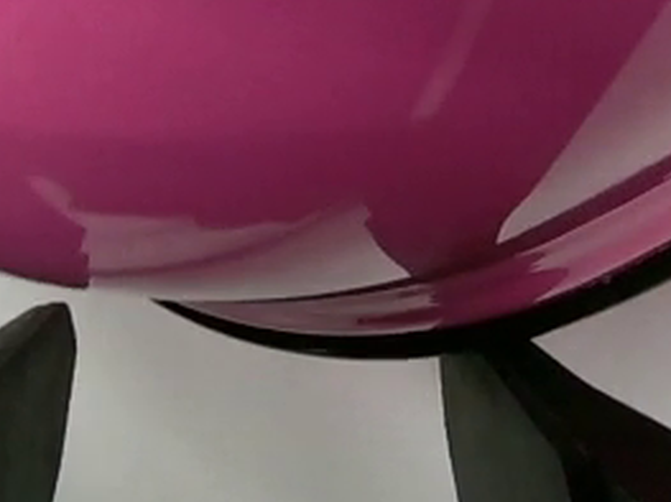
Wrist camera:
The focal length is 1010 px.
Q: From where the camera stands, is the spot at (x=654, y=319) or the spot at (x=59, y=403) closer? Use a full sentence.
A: The spot at (x=654, y=319) and the spot at (x=59, y=403) differ in depth, and the closer of them is the spot at (x=59, y=403).
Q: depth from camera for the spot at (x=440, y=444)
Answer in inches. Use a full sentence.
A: The camera sees the spot at (x=440, y=444) at a depth of 9.8 inches.
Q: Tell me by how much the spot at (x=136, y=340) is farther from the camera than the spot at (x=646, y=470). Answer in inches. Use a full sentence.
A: Along the optical axis, the spot at (x=136, y=340) lies beyond the spot at (x=646, y=470) by 7.6 inches.
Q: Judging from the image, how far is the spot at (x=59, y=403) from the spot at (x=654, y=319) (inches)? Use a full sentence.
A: The distance separating the spot at (x=59, y=403) and the spot at (x=654, y=319) is roughly 5.8 inches.
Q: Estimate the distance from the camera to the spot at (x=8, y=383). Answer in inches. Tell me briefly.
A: The spot at (x=8, y=383) is at a depth of 4.6 inches.
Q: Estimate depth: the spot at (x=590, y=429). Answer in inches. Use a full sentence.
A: The spot at (x=590, y=429) has a depth from the camera of 3.8 inches.
